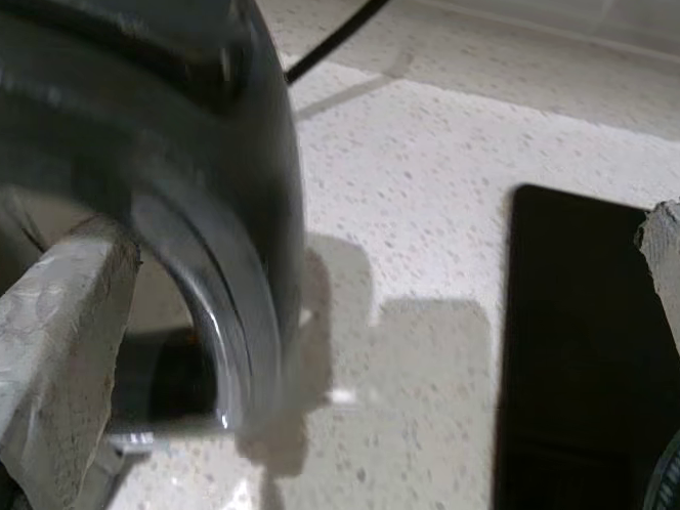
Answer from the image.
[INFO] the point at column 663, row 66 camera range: 36.6 cm.
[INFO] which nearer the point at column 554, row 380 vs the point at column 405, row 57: The point at column 554, row 380.
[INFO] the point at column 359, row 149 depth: 35.6 cm.
